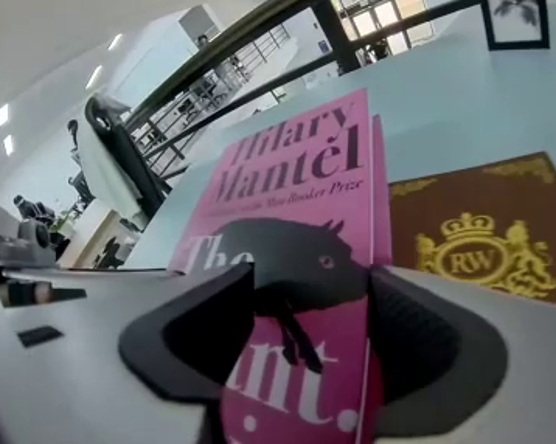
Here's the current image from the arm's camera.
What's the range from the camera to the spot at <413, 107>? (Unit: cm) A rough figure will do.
That's 29 cm.
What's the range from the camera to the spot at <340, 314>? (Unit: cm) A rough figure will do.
That's 11 cm.
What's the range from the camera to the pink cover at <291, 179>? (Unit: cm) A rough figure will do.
That's 14 cm.
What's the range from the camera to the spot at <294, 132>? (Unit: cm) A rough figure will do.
That's 16 cm.
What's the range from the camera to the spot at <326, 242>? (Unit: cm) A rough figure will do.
That's 12 cm.
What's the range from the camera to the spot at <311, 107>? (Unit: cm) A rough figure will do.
That's 50 cm.
